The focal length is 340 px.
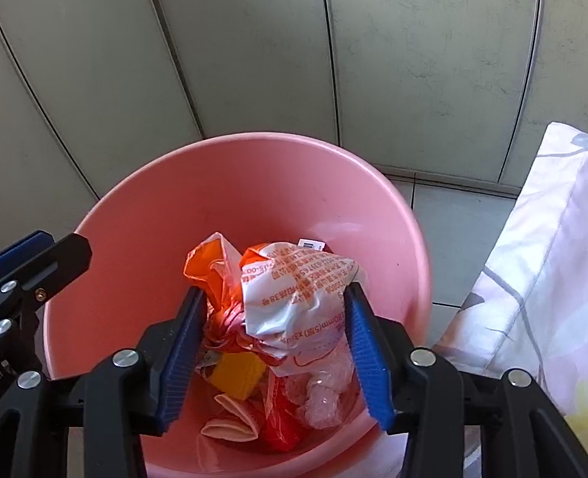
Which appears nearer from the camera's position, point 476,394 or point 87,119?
point 476,394

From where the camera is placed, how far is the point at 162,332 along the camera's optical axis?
0.300ft

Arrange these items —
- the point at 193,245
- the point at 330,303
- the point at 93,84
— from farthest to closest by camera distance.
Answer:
the point at 93,84 → the point at 193,245 → the point at 330,303

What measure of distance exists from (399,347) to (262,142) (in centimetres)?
18.9

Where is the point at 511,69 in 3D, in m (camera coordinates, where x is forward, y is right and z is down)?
(0.491, 0.417, -0.303)

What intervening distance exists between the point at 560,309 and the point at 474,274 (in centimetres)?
59.5

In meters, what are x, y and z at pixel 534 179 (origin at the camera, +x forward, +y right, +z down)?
(0.199, 0.173, -0.037)

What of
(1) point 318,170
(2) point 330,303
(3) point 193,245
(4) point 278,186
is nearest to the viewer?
(2) point 330,303

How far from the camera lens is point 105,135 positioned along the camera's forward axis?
0.583 meters

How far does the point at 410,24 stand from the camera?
503 mm

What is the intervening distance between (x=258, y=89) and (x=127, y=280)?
61.2 centimetres

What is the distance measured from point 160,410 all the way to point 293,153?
20.0 cm

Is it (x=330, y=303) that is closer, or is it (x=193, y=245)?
(x=330, y=303)

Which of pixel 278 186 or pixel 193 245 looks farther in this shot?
pixel 193 245

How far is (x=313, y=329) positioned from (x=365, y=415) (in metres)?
0.047

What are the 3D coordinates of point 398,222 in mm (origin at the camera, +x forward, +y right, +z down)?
(183, 58, -8)

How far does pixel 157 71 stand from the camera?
2.195 ft

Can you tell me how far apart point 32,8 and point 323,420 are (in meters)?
0.687

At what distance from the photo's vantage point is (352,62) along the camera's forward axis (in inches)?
23.85

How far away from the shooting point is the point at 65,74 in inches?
17.56

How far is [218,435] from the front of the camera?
0.255 m

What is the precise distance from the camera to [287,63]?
0.651 m

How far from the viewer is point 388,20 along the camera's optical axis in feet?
1.675
